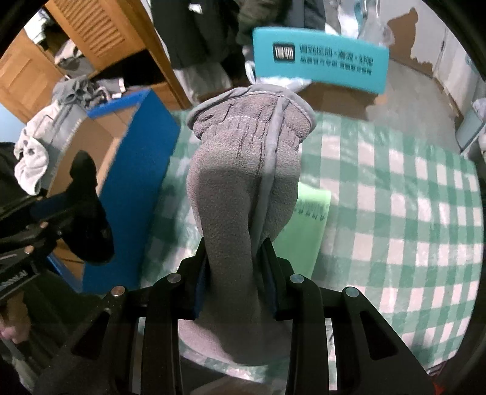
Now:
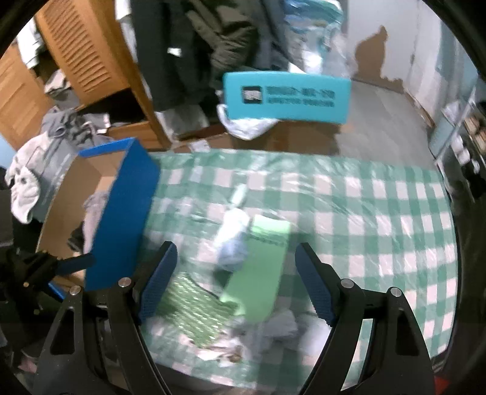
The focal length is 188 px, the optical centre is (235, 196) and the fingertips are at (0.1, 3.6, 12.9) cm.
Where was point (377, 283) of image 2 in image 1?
[412, 274]
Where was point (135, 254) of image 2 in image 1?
[148, 221]
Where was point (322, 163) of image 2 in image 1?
[365, 130]
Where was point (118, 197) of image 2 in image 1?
[128, 154]
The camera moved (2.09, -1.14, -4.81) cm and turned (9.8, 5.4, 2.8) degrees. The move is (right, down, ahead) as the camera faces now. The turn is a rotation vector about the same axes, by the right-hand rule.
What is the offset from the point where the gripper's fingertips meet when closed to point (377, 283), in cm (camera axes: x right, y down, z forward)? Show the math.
In image 1: (412, 274)
Lens distortion: too large to triangulate
Depth: about 21.2 cm
Right of the camera: about 22.7 cm
Down from the camera: about 13.9 cm
Offset = (right, down, depth) - fingertips = (22.7, 13.9, 21.2) - (0.1, 3.6, 12.9) = (22.6, 10.3, 8.3) cm
Between the fingers? no
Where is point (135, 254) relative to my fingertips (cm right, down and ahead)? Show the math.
In image 1: (148, 221)
Lens distortion: too large to triangulate
Depth: about 29.7 cm
Right of the camera: about -18.2 cm
Down from the camera: about 10.5 cm
Offset = (right, down, depth) - fingertips = (-18.2, 10.5, 29.7) - (0.1, 3.6, 12.9) = (-18.3, 6.9, 16.8) cm
Between the fingers? no
